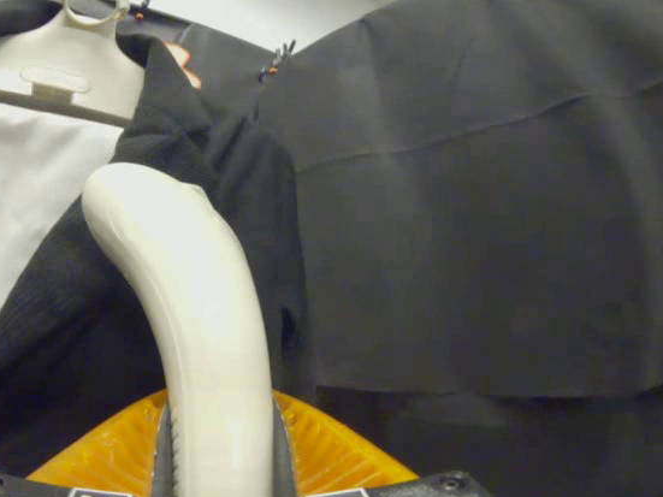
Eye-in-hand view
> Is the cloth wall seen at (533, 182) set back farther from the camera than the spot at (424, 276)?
No
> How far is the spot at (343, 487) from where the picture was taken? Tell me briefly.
3.1 inches, roughly.
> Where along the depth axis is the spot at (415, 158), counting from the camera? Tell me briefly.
Roughly 19.9 inches from the viewpoint.
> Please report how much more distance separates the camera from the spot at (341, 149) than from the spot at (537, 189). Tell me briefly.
Around 8.9 inches, I think.
